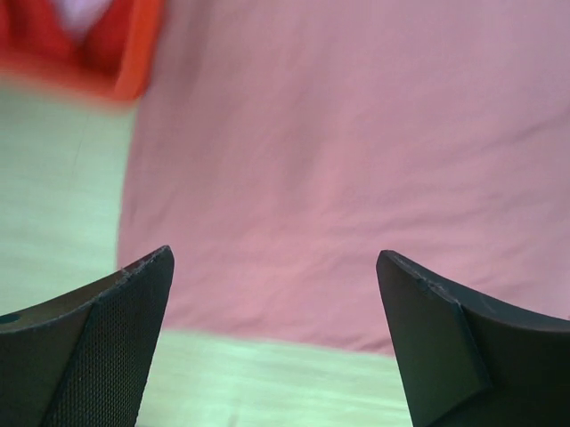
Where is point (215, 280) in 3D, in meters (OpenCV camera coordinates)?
(-0.065, 0.060, 0.322)

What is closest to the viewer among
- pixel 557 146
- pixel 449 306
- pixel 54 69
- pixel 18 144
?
pixel 449 306

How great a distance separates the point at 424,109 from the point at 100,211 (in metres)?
0.299

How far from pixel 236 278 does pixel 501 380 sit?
0.270 m

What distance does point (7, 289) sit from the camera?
304 millimetres

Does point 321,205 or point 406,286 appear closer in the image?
point 406,286

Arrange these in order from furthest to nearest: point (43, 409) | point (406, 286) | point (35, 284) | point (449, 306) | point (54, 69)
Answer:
point (35, 284)
point (54, 69)
point (406, 286)
point (449, 306)
point (43, 409)

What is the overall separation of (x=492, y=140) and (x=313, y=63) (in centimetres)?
18.1

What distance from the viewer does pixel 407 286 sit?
0.388ft

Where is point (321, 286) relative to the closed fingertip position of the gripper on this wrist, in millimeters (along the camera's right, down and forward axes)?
(37, 49, 184)

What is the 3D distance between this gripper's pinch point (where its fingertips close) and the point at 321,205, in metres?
0.175

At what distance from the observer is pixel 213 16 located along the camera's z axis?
28.0cm

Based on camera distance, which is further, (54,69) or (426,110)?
(426,110)

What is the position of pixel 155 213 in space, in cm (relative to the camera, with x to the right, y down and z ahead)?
(-11.4, -0.1, 30.5)

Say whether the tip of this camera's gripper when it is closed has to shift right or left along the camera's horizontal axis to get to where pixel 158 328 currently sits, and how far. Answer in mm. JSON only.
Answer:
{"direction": "left", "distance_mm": 46}

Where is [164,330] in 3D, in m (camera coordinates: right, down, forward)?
(-0.114, 0.108, 0.327)

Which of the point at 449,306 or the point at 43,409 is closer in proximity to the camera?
the point at 43,409

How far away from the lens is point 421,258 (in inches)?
13.30

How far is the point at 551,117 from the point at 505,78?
6.1cm

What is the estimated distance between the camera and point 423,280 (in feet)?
0.354

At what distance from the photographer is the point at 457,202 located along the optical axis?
33.1 cm

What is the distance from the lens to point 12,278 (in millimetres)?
303

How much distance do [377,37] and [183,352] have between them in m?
0.336

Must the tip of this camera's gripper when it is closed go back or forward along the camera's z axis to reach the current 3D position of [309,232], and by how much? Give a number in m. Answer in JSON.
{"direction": "forward", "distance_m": 0.173}

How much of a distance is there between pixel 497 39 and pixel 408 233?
0.189 m

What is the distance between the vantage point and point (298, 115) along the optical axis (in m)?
0.302

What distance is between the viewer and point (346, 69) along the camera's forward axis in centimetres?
29.9
